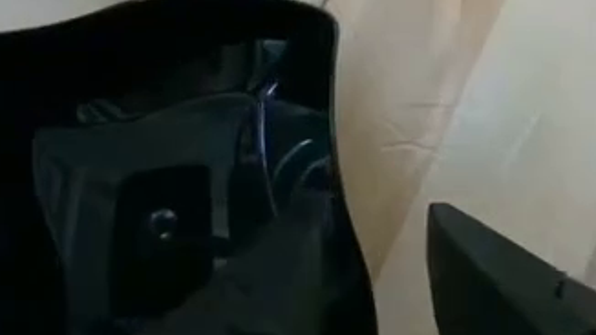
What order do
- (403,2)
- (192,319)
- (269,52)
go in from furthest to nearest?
(403,2), (269,52), (192,319)

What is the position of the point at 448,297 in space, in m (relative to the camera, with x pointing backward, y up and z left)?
(-0.093, -0.020, -0.024)

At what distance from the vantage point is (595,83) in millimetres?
160

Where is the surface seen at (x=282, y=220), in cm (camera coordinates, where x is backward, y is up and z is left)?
(-9.6, -0.8, 0.2)

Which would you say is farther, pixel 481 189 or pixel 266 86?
pixel 481 189

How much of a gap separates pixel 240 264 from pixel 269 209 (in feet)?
0.165

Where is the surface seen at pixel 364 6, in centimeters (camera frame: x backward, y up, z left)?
(-15.9, 4.4, -1.8)

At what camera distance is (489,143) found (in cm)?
16.1

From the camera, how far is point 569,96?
0.160 metres

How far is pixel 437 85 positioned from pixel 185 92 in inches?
2.75

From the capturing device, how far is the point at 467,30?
0.159m

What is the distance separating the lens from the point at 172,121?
0.432ft

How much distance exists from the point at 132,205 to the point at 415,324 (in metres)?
0.083

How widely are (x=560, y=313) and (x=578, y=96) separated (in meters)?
0.112

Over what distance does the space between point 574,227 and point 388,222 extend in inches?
2.06

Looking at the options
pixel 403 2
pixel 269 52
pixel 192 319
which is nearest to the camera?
pixel 192 319

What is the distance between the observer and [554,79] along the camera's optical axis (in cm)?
16.0

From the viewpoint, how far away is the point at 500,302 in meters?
0.074

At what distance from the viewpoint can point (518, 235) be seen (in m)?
0.163

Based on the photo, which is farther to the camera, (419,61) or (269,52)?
(419,61)

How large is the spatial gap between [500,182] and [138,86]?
0.099 meters

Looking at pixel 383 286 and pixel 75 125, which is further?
pixel 383 286

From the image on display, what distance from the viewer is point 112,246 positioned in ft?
0.435
